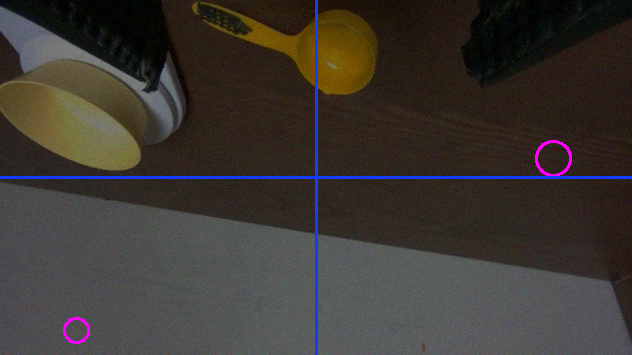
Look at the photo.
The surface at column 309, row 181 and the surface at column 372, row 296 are 24.9 cm apart.
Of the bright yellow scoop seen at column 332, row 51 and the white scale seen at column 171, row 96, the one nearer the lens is the bright yellow scoop.
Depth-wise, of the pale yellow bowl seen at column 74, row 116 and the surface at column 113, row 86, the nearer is the surface at column 113, row 86.
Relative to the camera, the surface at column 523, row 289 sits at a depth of 57.5 cm.
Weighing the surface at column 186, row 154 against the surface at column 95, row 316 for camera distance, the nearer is the surface at column 186, row 154.
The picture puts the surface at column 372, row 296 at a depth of 55.9 cm.
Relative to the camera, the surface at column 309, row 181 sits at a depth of 46.2 cm.
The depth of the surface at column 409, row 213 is 49.5 cm.
